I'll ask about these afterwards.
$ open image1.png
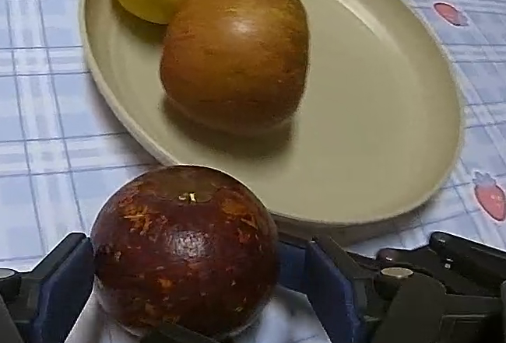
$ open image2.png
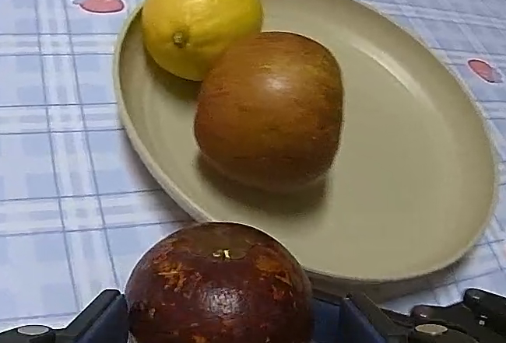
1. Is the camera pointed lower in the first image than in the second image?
Yes.
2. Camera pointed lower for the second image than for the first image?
No.
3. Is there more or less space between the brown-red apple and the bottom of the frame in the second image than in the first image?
Less.
